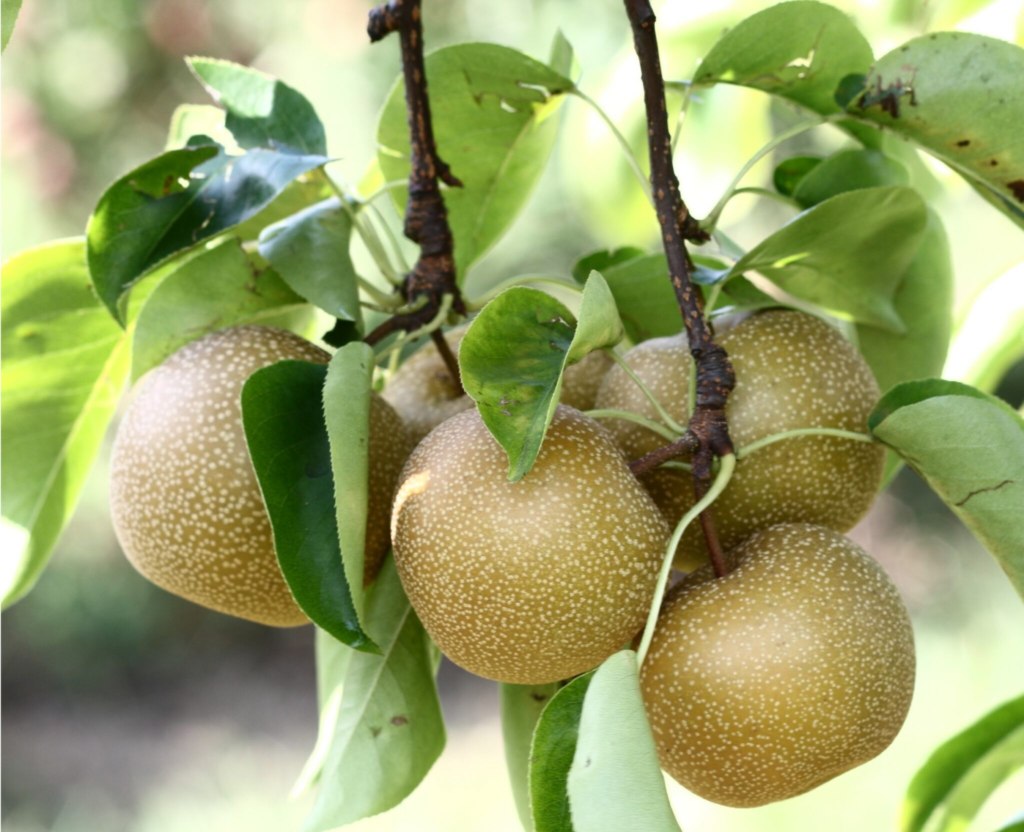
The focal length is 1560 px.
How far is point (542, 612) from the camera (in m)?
0.382
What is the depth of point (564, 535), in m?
0.380
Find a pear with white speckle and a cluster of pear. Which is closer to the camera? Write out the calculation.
Pear with white speckle: at (217, 478), depth: about 41.9 cm
Cluster of pear: at (579, 537), depth: about 38.1 cm
Compare the depths: 38.1 < 41.9
Closer to the camera: cluster of pear
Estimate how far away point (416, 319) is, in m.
0.453
